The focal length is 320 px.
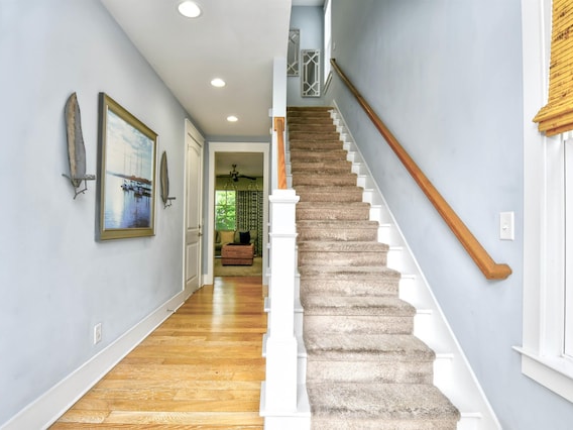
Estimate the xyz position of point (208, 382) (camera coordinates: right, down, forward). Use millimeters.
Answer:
(-516, 1103, 2116)

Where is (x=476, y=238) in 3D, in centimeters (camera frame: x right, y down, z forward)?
(96, 12, 159)

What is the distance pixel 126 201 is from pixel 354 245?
6.08 feet

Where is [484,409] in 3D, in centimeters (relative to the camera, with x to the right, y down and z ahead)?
(94, 92, 149)

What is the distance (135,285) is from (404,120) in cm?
261

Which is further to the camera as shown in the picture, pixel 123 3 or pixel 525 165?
pixel 123 3

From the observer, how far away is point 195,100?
387 centimetres

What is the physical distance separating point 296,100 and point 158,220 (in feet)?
13.8

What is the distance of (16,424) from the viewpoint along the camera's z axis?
1.47 metres

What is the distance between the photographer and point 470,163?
5.43 ft

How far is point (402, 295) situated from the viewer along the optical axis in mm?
2293

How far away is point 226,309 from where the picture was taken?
12.6ft

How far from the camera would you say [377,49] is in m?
3.19

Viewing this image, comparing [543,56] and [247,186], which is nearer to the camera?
[543,56]

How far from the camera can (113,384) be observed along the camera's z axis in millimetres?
2099

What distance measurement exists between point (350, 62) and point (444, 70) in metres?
2.64

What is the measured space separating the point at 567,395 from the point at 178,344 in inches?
101

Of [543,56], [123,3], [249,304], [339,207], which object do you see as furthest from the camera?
[249,304]

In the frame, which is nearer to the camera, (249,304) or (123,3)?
(123,3)

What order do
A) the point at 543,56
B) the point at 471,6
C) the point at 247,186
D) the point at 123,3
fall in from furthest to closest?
the point at 247,186 > the point at 123,3 > the point at 471,6 > the point at 543,56

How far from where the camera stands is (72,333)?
6.16 feet

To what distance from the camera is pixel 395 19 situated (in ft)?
8.87

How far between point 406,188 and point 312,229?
2.74 feet
